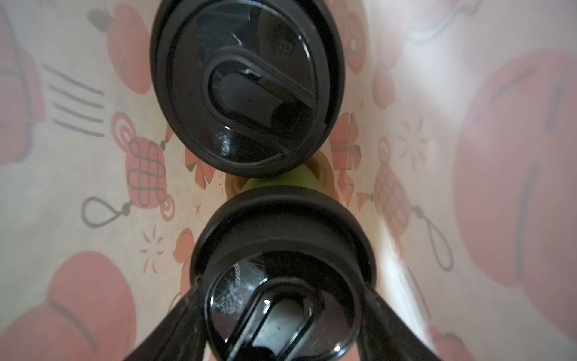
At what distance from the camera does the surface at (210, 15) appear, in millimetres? I'd estimate 67 millimeters.
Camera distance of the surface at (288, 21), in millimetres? It's roughly 67 millimeters from the lens.
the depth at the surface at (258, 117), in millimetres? Somewhere near 83 millimeters.
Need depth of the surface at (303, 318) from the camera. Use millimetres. Depth: 78 millimeters.
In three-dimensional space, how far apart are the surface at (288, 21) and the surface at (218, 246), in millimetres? They're about 80 millimeters apart.
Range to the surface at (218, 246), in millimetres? 81 millimeters or so.
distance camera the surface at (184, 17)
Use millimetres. Its depth is about 66 millimeters.
